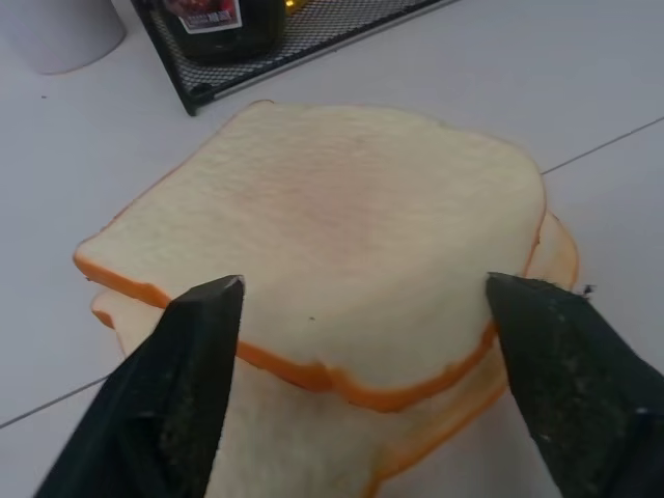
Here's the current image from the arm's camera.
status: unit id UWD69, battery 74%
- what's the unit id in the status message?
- UWD69
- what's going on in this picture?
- a gripper's two dark fingers are reaching over stacked slices of bread on a pale surface, with a black mesh tray behind them.
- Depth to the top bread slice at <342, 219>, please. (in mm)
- roughly 132 millimeters
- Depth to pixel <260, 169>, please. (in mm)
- roughly 162 millimeters
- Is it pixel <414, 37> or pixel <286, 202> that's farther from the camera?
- pixel <414, 37>
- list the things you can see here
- bread slices, gripper fingers, black mesh tray, dark bottle or jar, pale round object
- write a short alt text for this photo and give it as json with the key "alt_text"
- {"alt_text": "slices of white bread stacked on a pale surface between two dark gripper fingers"}
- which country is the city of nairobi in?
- kenya
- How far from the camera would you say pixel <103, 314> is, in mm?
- roughly 152 millimeters
